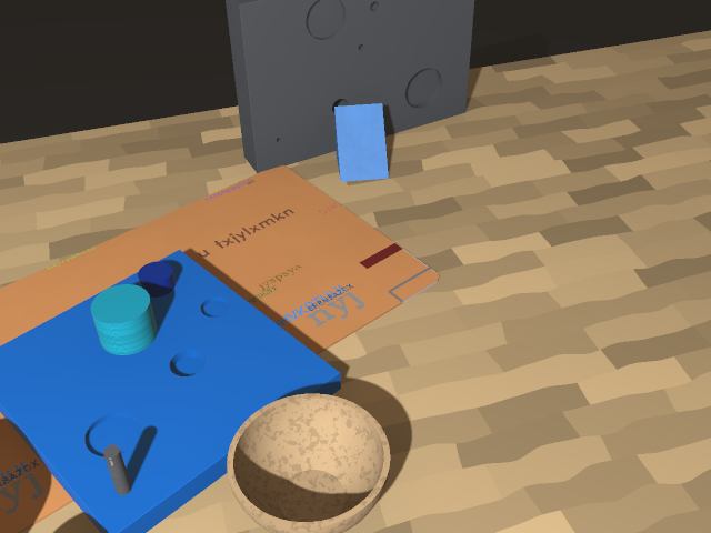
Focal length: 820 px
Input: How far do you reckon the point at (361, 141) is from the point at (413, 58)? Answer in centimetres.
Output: 9.2 cm
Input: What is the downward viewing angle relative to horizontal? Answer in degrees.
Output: 40°
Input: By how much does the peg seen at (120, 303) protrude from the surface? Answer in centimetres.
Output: 2.9 cm
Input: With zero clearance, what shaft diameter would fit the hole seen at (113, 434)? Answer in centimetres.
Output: 3.3 cm
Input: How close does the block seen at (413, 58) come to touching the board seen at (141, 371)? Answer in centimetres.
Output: 13.4 cm
